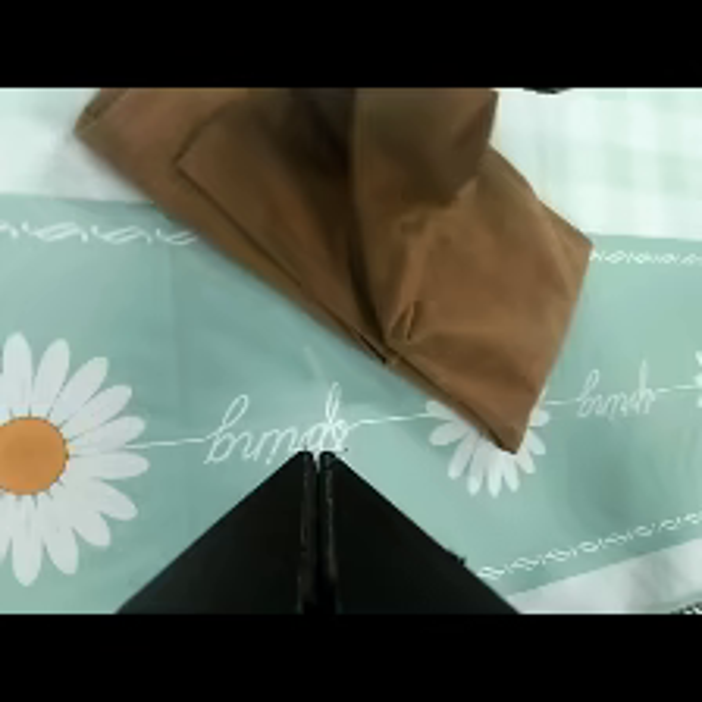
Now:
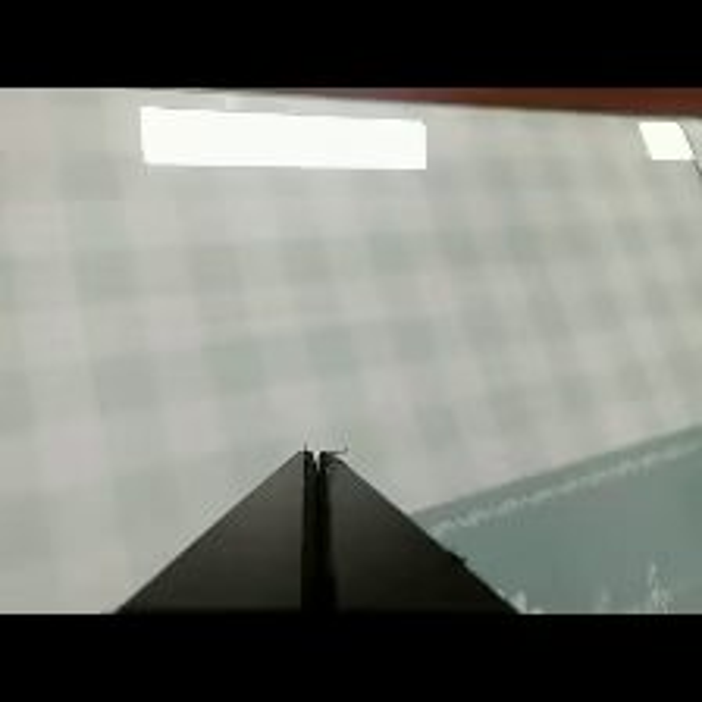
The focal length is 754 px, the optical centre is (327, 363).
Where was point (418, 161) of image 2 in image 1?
out of view
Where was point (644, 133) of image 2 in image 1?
out of view
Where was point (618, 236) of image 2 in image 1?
out of view
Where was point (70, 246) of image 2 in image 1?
out of view
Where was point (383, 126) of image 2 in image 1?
out of view
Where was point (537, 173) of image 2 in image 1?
out of view
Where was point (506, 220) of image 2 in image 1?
out of view
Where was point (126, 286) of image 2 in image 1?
out of view
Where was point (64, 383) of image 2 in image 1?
out of view
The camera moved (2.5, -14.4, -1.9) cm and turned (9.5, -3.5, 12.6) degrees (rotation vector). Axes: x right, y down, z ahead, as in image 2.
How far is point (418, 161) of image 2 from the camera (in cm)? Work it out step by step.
Match in image 1: out of view, so can't triangulate
Depth ≈ 66.6 cm
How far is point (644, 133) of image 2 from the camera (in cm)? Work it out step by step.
Match in image 1: out of view, so can't triangulate
Depth ≈ 83.8 cm
